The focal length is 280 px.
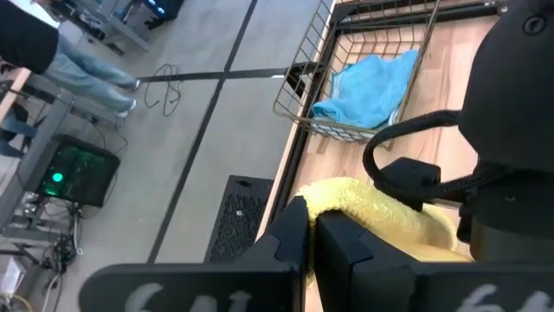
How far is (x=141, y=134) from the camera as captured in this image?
252.3cm

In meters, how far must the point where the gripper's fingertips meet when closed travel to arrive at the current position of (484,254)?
0.111

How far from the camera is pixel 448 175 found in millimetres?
435

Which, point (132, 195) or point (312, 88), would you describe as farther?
point (132, 195)

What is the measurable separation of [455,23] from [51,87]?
9.378 feet

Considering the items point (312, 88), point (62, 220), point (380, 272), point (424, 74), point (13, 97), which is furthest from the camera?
point (62, 220)

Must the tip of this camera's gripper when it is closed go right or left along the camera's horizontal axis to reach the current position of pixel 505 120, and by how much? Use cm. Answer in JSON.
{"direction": "right", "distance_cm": 7.7}

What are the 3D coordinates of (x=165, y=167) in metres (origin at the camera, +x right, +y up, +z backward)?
(-0.884, -0.068, -2.168)

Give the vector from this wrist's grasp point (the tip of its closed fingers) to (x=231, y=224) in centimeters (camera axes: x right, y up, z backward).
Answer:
(-17.2, -19.9, -83.1)

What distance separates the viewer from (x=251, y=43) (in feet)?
7.226

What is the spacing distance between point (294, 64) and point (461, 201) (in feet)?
1.674

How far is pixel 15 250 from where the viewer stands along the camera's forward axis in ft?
7.988

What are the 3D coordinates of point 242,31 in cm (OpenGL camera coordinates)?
(-30.8, 105.6, -232.1)

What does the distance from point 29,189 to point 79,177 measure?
1.037 ft

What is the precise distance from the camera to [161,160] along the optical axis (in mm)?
2233

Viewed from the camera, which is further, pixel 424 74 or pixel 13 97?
pixel 13 97

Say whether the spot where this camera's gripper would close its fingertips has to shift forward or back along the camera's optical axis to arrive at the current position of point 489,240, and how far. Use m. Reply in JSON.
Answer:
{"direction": "forward", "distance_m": 0.033}

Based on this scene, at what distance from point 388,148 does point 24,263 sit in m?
3.254

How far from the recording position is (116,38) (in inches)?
124.37

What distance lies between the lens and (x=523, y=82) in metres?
0.100

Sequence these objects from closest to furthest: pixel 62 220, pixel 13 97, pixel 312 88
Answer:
pixel 312 88
pixel 13 97
pixel 62 220

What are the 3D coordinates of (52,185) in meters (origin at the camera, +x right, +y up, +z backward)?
(-1.783, -0.212, -2.172)

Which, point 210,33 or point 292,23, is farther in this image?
point 210,33

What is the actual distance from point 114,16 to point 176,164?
6.654ft

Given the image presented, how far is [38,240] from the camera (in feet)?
7.930

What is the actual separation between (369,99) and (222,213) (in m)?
0.676

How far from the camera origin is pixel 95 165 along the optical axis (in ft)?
7.816
